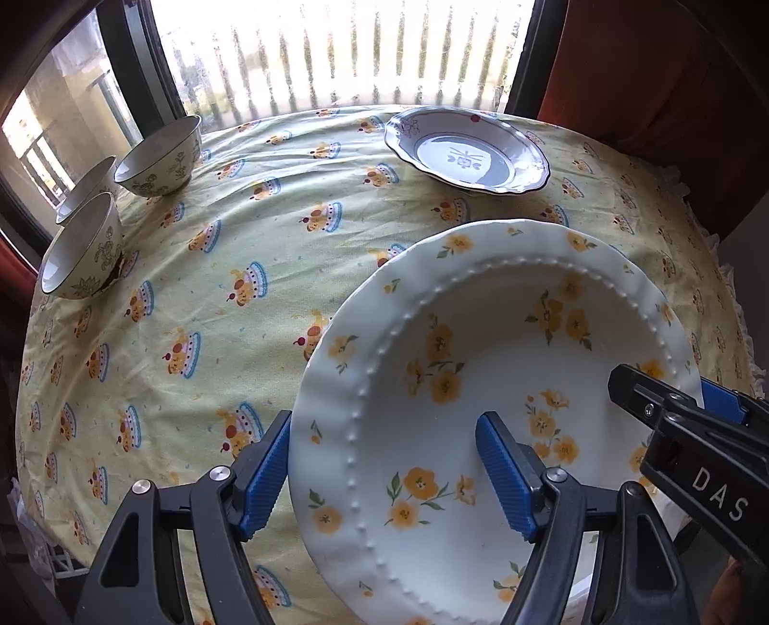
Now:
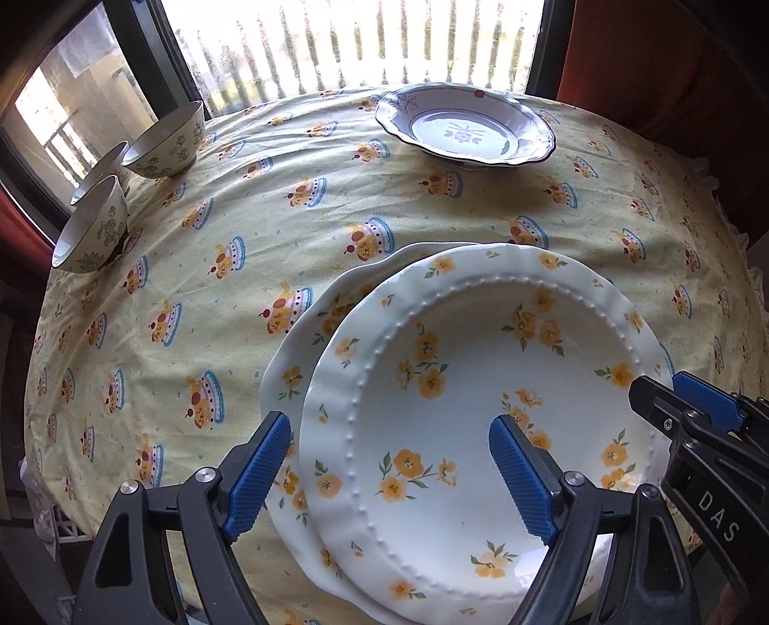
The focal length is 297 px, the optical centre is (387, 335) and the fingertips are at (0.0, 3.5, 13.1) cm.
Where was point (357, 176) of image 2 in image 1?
[372, 201]
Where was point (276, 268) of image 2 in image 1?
[304, 295]
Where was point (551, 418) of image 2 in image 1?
[579, 422]
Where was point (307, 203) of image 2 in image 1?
[325, 228]
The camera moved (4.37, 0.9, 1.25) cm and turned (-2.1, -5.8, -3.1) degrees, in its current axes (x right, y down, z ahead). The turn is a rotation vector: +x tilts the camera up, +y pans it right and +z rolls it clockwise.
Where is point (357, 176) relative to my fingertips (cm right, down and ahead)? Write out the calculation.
Same point in image 1: (372, 201)
Lens distortion: large, but it mostly cancels out here
With the camera's turn undone = (372, 201) rotated by (2.1, 5.8, 3.1) degrees = (410, 188)
Disparity in x = 410 − 357 = 53 px
Pixels from centre = 410 − 387 = 23 px
Depth = (focal length × move right − pixels from centre × move ahead) ÷ disparity = (297 × 4.37 − 23 × 1.25) ÷ 53 = (1297.89 − 28.75) ÷ 53 = 1269.14 ÷ 53 = 23.9 cm
Right of the camera ≈ -2.7 cm
Down from the camera ≈ -14.4 cm
From the fingertips = (right, down, depth) − fingertips = (-2.7, -14.4, 23.9) − (0.0, 3.5, 13.1) = (-2.7, -17.9, 10.8) cm
Between the fingers? no
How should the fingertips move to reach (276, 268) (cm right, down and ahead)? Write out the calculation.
Same point in image 1: (304, 295)
Lens distortion: too large to triangulate
Depth ≈ 20.3 cm
Right of the camera ≈ -8.2 cm
Down from the camera ≈ -4.9 cm
From the fingertips = (right, down, depth) − fingertips = (-8.2, -4.9, 20.3) − (0.0, 3.5, 13.1) = (-8.2, -8.4, 7.2) cm
Between the fingers? no
